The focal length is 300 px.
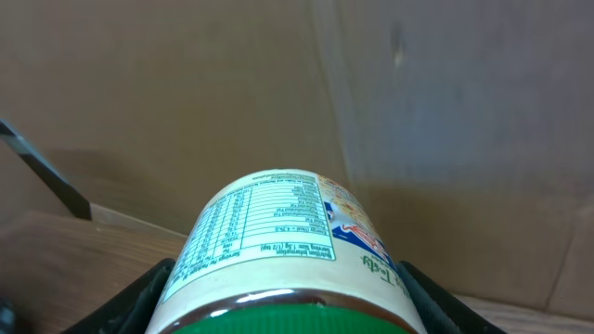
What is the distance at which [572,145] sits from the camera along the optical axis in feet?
0.52

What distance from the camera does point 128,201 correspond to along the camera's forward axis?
511 millimetres

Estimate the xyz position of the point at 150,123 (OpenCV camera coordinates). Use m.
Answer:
(-0.158, -0.046, 0.330)

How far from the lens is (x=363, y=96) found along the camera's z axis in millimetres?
194

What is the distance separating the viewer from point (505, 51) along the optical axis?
14.6 cm

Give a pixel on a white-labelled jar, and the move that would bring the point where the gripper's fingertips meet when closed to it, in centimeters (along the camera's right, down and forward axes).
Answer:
(277, 223), offset (-0.4, -2.1, -2.2)

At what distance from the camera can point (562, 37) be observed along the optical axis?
0.13 meters

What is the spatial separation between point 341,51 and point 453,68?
0.06 metres

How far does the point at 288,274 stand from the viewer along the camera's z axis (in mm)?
60

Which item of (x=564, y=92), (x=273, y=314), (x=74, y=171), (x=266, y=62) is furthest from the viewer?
(x=74, y=171)

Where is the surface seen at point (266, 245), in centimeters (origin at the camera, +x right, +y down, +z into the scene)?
(-0.6, 1.8, 6.7)

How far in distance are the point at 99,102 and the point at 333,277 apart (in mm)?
393

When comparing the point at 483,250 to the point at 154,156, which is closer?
the point at 483,250

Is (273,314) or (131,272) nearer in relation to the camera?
(273,314)

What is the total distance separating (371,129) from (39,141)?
2.009ft

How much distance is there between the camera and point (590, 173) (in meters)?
0.16

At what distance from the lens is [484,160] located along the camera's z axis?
0.603 ft

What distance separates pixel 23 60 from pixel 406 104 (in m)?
0.47
